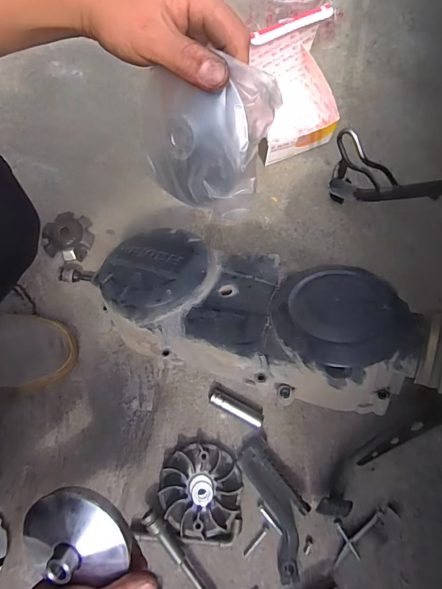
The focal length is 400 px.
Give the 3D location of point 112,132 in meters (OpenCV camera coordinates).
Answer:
(-0.191, -0.285, 0.674)

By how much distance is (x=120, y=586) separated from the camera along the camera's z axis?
34.7cm

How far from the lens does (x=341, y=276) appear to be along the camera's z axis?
431mm

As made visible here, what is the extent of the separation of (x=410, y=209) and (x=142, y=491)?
0.589m

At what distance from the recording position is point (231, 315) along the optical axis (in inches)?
17.41

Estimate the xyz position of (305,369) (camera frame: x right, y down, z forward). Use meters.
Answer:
(0.083, 0.073, 0.398)

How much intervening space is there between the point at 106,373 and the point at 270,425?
24.7 centimetres

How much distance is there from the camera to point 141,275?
46.6 cm

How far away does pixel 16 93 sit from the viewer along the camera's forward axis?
0.673m

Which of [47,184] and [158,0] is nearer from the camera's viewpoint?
[158,0]

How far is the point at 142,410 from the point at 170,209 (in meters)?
0.314

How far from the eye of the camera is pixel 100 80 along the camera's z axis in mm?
694

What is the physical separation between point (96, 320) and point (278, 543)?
0.388 meters

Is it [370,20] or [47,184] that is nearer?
[47,184]

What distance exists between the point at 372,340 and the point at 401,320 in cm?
3.7

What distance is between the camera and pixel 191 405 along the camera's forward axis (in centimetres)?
57.1

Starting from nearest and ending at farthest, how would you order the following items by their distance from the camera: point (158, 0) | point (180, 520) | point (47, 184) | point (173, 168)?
point (158, 0), point (173, 168), point (180, 520), point (47, 184)

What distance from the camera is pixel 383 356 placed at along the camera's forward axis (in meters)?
0.375

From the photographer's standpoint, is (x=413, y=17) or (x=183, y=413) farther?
(x=413, y=17)

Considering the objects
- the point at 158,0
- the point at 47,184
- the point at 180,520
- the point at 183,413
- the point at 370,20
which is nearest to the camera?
the point at 158,0

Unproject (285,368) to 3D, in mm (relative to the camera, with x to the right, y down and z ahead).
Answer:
(65, 75, 409)

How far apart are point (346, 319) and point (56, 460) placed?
0.427 metres

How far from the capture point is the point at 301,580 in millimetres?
519
